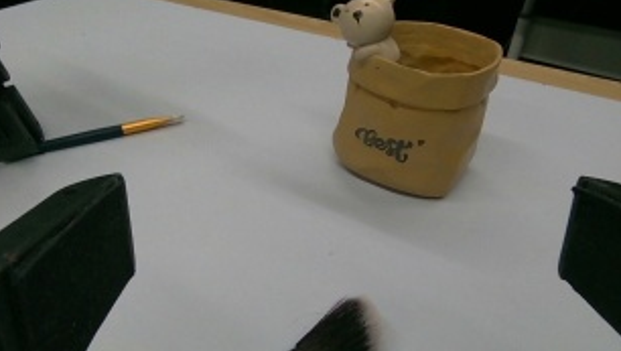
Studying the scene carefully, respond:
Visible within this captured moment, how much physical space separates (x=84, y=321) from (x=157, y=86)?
325mm

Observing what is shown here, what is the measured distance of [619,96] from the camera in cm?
39.2

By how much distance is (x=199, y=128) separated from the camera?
0.312 metres

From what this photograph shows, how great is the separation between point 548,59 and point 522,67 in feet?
4.265

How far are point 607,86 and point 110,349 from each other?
17.99 inches

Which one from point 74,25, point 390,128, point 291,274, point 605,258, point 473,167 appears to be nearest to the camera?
point 605,258

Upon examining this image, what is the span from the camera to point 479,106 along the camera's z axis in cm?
22.5

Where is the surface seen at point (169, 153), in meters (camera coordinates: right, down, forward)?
(-0.093, -0.015, 0.289)

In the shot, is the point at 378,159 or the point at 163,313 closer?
the point at 163,313

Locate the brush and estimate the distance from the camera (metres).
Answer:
(94,134), 0.297 metres

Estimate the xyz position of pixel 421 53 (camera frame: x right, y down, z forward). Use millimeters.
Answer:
(66, -73, 264)

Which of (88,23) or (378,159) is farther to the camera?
(88,23)

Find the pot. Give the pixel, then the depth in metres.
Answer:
(415, 112), 0.218 metres

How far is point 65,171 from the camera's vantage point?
27.2cm

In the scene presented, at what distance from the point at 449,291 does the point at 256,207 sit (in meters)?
0.108

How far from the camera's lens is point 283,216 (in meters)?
0.240

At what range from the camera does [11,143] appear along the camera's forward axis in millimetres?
269

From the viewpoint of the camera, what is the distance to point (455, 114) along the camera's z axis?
21.6cm

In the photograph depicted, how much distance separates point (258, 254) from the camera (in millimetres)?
217
